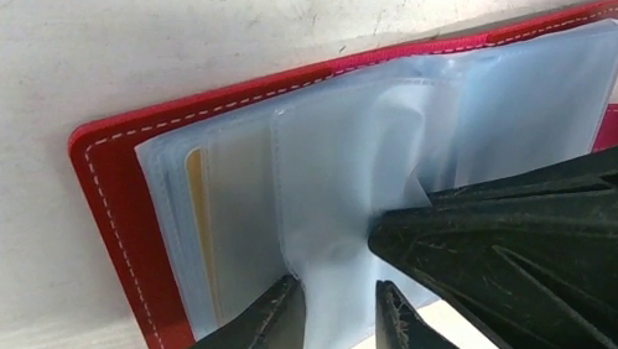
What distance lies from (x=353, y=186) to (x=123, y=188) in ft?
0.19

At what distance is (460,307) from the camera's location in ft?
0.48

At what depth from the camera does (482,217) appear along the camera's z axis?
0.437ft

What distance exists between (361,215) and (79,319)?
0.08 metres

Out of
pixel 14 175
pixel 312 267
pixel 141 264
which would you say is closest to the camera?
pixel 14 175

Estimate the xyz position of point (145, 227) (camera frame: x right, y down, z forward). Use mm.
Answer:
(-37, 12, 125)

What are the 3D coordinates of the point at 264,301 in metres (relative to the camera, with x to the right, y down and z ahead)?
(-0.010, 0.029, 0.119)

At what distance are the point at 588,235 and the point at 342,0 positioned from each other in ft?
0.25

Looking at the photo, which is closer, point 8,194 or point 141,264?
point 8,194

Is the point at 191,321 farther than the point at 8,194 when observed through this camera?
Yes

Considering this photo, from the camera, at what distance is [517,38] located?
0.481 ft

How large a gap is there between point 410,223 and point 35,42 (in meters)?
0.09

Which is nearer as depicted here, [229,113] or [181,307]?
[229,113]

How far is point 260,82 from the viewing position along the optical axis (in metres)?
0.12

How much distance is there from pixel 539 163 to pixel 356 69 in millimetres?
79

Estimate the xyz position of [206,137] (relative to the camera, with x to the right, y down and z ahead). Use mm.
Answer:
(-22, -7, 118)

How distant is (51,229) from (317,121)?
0.06 meters

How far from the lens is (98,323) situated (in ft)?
0.45

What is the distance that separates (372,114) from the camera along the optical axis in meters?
0.13

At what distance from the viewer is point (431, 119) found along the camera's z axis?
0.14 m

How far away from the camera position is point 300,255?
0.485ft

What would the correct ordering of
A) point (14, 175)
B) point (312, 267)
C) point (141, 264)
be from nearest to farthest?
point (14, 175) → point (141, 264) → point (312, 267)

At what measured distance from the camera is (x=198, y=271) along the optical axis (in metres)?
0.14
